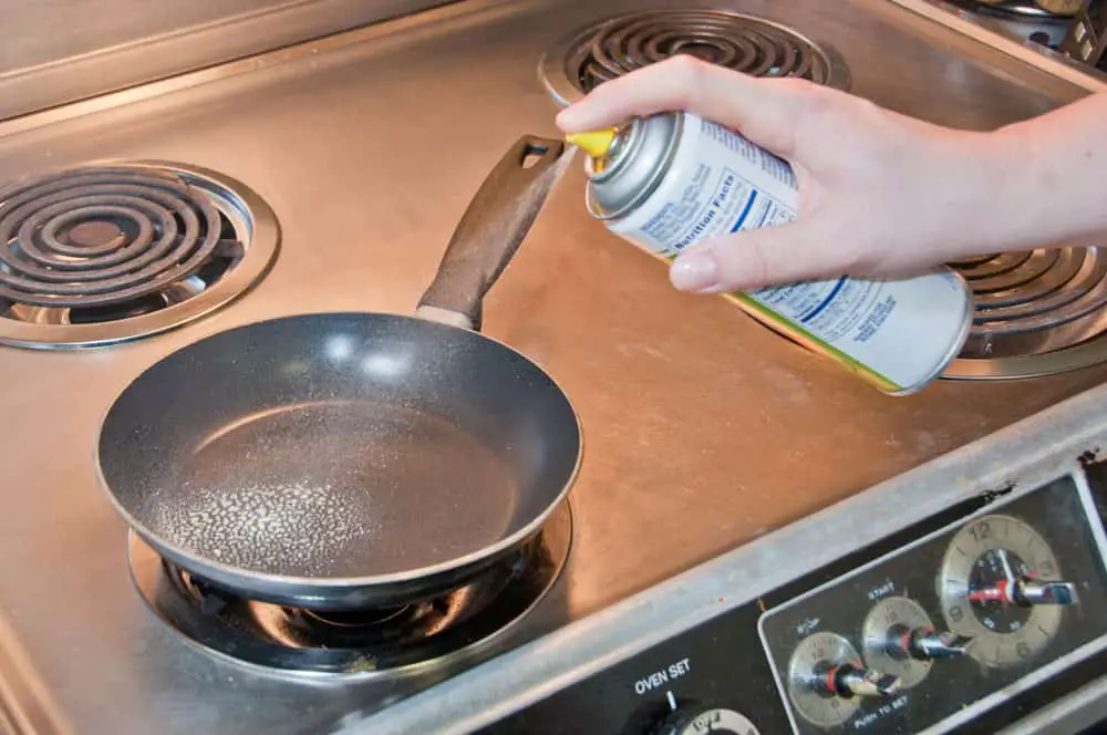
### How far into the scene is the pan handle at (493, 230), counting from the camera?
Close to 37.0 inches.

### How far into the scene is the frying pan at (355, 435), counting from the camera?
Close to 34.5 inches.

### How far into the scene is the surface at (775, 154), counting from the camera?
Close to 31.9 inches.

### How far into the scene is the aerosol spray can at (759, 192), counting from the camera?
Close to 31.3 inches.

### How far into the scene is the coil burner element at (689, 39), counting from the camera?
Close to 48.9 inches.

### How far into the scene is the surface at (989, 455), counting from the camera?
Close to 34.4 inches.

